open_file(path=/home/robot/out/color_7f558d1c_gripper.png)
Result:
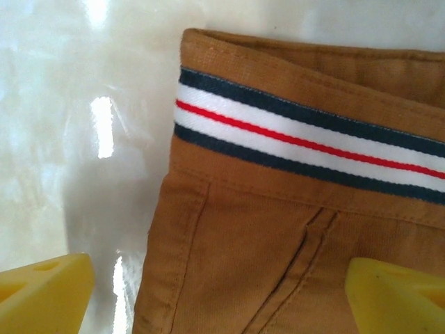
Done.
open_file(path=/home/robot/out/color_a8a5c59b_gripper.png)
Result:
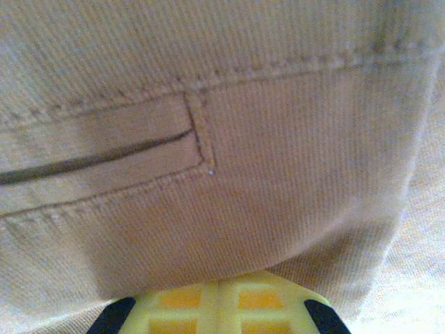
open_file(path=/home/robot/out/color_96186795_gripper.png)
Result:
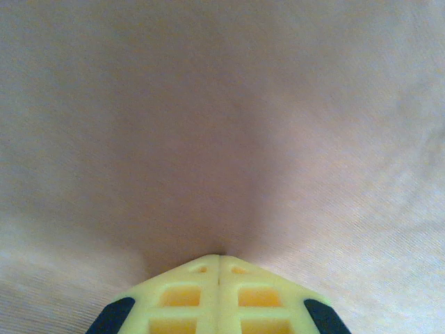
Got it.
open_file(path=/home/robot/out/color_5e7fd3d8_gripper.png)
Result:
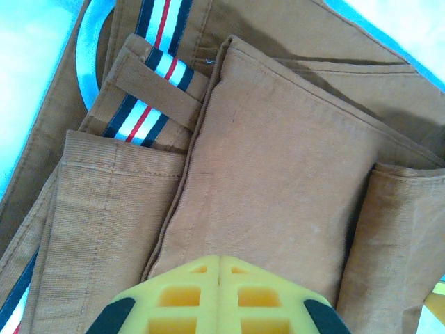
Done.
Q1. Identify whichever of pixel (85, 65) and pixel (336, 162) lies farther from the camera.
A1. pixel (336, 162)

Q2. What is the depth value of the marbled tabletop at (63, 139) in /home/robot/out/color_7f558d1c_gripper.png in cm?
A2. 9.5 centimetres

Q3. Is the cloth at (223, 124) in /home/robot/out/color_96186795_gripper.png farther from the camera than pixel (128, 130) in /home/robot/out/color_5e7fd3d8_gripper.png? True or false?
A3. false

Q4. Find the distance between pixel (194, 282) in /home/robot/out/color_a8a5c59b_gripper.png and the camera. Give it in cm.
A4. 6.6 centimetres

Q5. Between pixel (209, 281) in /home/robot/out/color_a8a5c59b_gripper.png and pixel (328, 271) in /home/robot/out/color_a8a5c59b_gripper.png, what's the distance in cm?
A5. 3.4 centimetres

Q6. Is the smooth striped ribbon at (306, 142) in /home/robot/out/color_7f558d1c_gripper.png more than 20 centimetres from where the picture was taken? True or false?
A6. false

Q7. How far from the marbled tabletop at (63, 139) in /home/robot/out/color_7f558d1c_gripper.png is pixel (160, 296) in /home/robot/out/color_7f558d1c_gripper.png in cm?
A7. 6.5 centimetres

